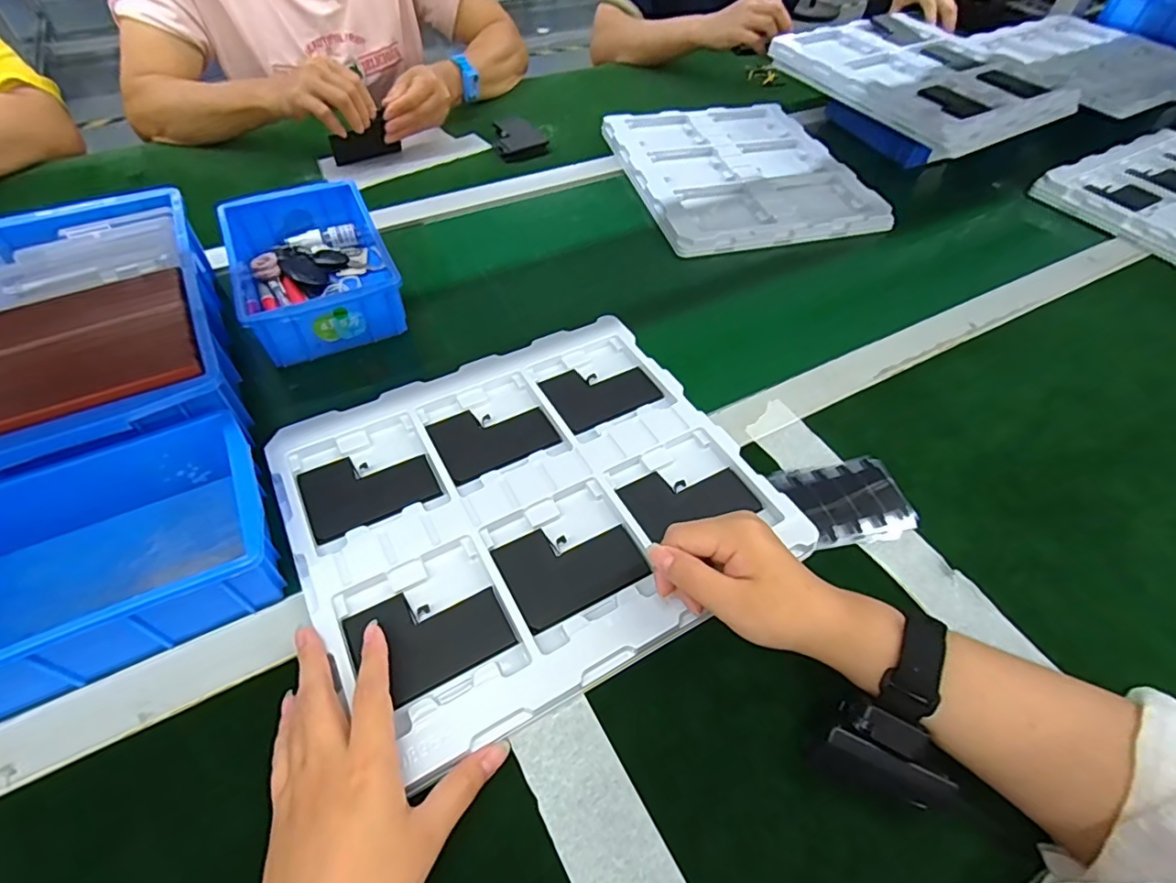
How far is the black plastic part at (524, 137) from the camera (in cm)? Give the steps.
Edge pixels: (493, 140), (548, 140)
Real size ~ 7.6 cm
Size in the image = 548 - 493 = 55 px
Focal length ~ 570 px
Depth = focal length * real size / size in the image = 570 * 7.6 / 55 = 78.8 cm
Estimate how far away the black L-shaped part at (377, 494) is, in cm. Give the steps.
Edge pixels: (305, 512), (427, 461)
Real size ~ 9.7 cm
Size in the image = sqrt((427 - 305)**2 + (512 - 461)**2) = 132 px
Depth = focal length * real size / size in the image = 570 * 9.7 / 132 = 41.9 cm
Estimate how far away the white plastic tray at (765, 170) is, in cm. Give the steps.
Edge pixels: (602, 120), (893, 226)
Real size ~ 40.2 cm
Size in the image = sqrt((893 - 602)**2 + (226 - 120)**2) = 310 px
Depth = focal length * real size / size in the image = 570 * 40.2 / 310 = 73.9 cm
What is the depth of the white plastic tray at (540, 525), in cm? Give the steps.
Edge pixels: (339, 682), (738, 445)
Real size ~ 34.6 cm
Size in the image = sqrt((738 - 339)**2 + (682 - 445)**2) = 464 px
Depth = focal length * real size / size in the image = 570 * 34.6 / 464 = 42.5 cm
